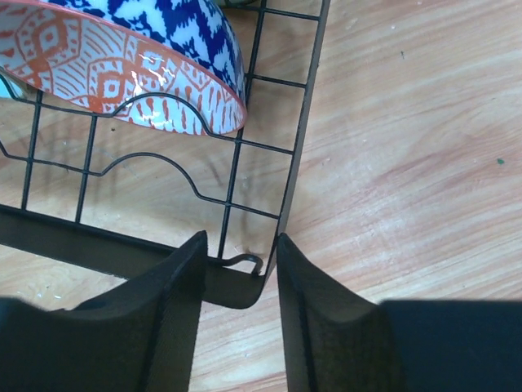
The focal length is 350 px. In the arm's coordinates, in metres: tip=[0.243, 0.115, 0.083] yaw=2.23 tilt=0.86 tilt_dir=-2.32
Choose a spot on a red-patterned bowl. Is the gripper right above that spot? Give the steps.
Red-patterned bowl: pixel (74, 55)
Spot straight below the gripper: (267, 222)
Error right in the image ≈ -0.095 m
Error up in the image ≈ 0.091 m
Image right, in the arm's axes = (cos(yaw), sin(yaw)) = (cos(2.23), sin(2.23)) = (-0.612, 0.790)
Image up, in the arm's axes = (-sin(yaw), cos(yaw)) = (-0.790, -0.612)
Move = error right * image right + error up * image up = -0.095 * (-0.612, 0.790) + 0.091 * (-0.790, -0.612) = (-0.014, -0.131) m
Goal = tip + move = (0.243, 0.115) + (-0.014, -0.131) = (0.229, -0.016) m
Length of the move = sqrt((-0.014)^2 + (-0.131)^2) = 0.132 m
Lined up (within 0.02 m)? 0.132 >= 0.02, so no
